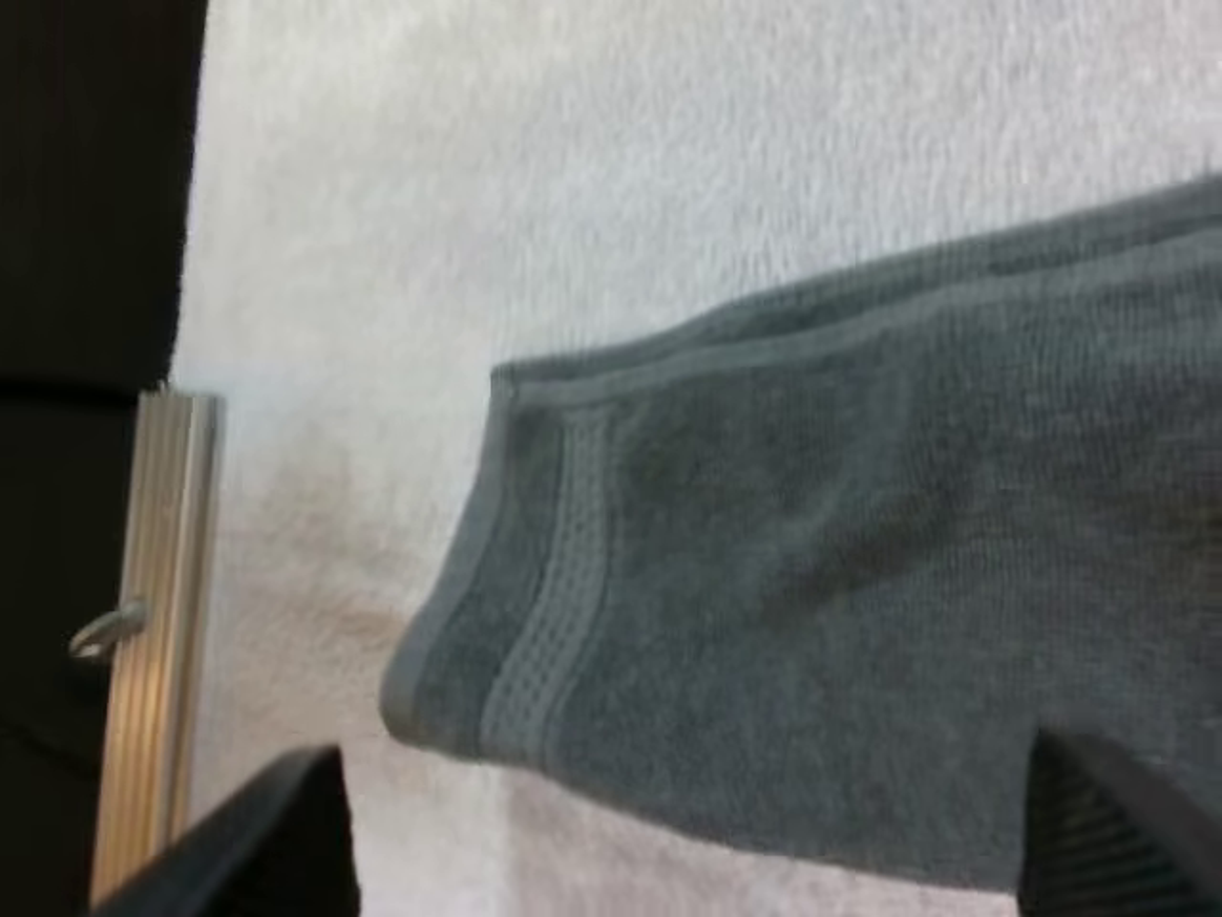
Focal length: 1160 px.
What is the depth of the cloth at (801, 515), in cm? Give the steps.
Physical span: about 15.2 cm
Endpoints: (801, 287), (801, 856)
Span in the image = 856 - 287 = 569 px
Distance = focal length * physical span / span in the image = 1160 * 15.2 / 569 = 31.0 cm
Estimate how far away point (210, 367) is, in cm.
59.5
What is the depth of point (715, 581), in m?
0.333
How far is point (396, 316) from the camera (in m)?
0.474
